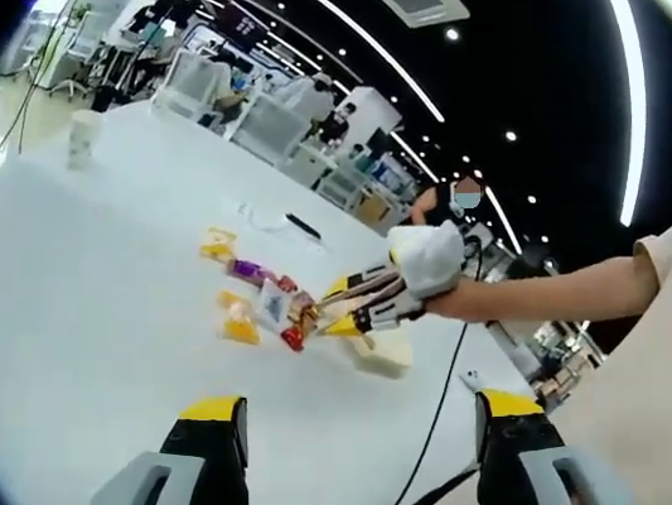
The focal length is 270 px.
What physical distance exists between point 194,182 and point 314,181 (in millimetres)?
2583

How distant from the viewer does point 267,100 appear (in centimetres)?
148.6

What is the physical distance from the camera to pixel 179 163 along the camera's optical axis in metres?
0.544

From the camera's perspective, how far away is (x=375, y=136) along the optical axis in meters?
3.817

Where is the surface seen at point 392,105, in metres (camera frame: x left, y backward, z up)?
(-1.177, -5.160, 3.256)

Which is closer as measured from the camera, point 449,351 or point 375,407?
point 375,407

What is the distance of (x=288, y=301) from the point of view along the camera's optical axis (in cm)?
41.6

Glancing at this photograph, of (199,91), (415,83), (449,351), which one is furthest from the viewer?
(415,83)

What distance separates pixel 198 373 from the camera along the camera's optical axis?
0.747 feet

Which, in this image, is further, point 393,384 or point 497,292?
point 393,384

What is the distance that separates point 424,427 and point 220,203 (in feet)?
1.979

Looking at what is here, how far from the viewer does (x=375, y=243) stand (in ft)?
4.256

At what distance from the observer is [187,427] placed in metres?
0.071

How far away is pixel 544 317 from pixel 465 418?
38.6 centimetres

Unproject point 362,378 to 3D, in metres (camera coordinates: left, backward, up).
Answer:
(-0.041, -0.401, -0.204)

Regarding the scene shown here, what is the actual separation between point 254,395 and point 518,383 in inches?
59.62

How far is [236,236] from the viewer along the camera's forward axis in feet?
1.472

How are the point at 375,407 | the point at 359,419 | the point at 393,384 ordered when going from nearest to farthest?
the point at 359,419 < the point at 375,407 < the point at 393,384

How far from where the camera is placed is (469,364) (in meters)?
0.811

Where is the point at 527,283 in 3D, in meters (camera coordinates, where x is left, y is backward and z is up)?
(-0.249, -0.283, -0.036)

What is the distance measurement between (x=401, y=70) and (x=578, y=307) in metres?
4.317

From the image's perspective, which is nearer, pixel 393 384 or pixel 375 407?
pixel 375 407

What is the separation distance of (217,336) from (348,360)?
22.5 centimetres
